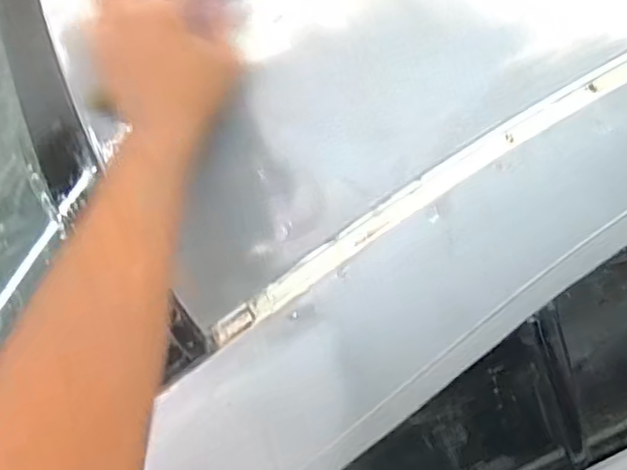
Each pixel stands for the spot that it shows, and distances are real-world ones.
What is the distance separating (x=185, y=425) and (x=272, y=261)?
13.4 cm

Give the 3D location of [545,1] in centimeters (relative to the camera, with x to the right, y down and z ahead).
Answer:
(17.0, -17.3, 37.2)

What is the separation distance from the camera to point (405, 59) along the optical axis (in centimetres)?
40.5

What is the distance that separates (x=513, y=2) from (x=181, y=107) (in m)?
0.250

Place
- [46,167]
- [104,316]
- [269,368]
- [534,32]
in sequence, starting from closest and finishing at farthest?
[104,316] < [534,32] < [269,368] < [46,167]

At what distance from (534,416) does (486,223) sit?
213 mm

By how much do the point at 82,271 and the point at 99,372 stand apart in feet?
0.194

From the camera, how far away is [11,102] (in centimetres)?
58.7

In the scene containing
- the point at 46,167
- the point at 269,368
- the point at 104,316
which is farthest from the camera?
the point at 46,167

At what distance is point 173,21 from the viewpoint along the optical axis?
1.381 ft

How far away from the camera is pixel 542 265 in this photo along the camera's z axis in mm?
385

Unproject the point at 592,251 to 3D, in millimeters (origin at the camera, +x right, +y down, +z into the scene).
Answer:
(204, 13, 376)

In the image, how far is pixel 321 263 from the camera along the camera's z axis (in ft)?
1.388

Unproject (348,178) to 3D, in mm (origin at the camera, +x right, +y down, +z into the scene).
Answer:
(29, -43, 417)

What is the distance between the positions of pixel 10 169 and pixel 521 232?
45.9 cm

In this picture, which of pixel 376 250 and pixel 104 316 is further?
pixel 376 250

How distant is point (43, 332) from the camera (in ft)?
1.015

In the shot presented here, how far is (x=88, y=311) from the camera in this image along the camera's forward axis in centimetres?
31.9

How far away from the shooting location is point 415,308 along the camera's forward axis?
39.7 centimetres

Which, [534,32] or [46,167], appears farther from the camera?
[46,167]

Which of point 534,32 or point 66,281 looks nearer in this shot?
point 66,281

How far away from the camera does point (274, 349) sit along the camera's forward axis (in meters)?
0.417

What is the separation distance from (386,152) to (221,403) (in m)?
0.219
